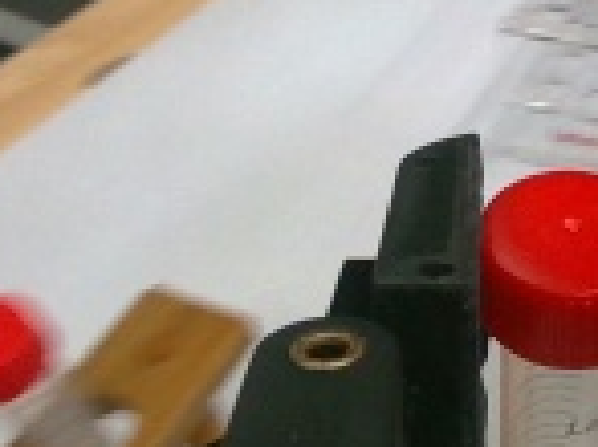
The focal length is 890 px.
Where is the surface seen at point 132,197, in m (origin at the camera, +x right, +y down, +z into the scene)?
(-0.073, -0.013, 0.429)

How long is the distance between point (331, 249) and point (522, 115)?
11.8 centimetres

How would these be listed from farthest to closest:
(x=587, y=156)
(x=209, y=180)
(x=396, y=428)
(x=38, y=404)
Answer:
(x=209, y=180) → (x=587, y=156) → (x=38, y=404) → (x=396, y=428)

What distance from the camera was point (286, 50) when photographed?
1.633ft

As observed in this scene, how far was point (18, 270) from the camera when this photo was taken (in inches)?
16.11

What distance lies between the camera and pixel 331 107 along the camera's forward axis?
1.485 ft

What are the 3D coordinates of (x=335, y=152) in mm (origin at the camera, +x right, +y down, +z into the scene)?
(19, -34, 427)

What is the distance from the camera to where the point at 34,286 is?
0.40 metres

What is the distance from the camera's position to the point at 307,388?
0.07 metres

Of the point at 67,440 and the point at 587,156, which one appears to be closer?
the point at 67,440

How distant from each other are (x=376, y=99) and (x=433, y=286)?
0.39 meters

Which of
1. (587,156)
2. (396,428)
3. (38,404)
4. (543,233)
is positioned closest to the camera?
(396,428)

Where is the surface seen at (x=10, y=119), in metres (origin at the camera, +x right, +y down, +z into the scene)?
(-0.156, -0.058, 0.531)

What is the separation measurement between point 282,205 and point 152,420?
0.19m

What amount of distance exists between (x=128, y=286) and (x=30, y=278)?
4.4 centimetres

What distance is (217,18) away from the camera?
533 millimetres

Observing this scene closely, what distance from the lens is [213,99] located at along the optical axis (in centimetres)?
47.5

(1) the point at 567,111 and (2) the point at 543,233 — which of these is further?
(1) the point at 567,111

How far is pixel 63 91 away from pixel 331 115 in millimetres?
177

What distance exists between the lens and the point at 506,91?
438mm

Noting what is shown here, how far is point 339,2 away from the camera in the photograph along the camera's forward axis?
527 mm

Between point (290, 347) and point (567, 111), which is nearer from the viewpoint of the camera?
point (290, 347)
